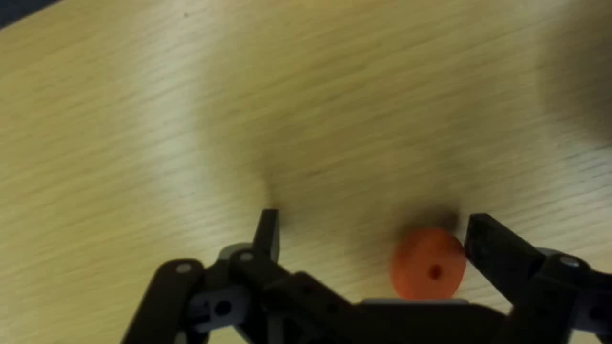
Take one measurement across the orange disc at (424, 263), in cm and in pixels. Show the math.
Real size ≈ 3.2 cm
Edges: (391, 263), (465, 263)
Apparent size = 465 − 391 = 74 px
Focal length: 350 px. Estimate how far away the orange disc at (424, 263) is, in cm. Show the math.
Distance = focal length × real size ÷ apparent size = 350 × 3.2 ÷ 74 = 15.1 cm
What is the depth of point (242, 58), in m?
0.142
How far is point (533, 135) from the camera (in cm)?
15.0
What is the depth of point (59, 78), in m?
0.147
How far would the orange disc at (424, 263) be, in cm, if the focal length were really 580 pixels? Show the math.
Distance = focal length × real size ÷ apparent size = 580 × 3.2 ÷ 74 = 25.1 cm
